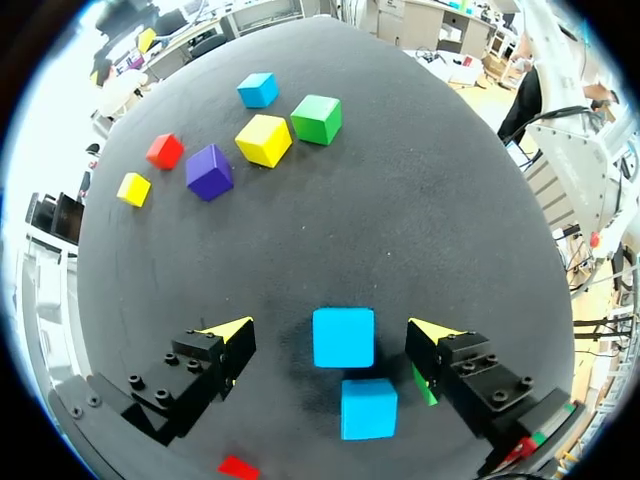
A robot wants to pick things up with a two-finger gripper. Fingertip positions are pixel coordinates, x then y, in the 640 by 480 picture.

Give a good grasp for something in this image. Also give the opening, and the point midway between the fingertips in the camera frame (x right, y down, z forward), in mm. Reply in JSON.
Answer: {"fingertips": [[301, 332], [387, 332]], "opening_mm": 53, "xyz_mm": [9, 54, 119]}

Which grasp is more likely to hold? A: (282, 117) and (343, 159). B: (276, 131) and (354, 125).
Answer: A

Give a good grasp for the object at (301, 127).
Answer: [[286, 116], [359, 138]]

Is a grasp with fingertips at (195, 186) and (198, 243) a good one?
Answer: No

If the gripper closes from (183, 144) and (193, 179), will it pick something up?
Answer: No

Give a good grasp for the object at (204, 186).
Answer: [[213, 213], [220, 147]]

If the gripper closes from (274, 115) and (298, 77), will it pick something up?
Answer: No

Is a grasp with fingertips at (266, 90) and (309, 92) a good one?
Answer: No

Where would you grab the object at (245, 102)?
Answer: [[236, 102], [286, 89]]

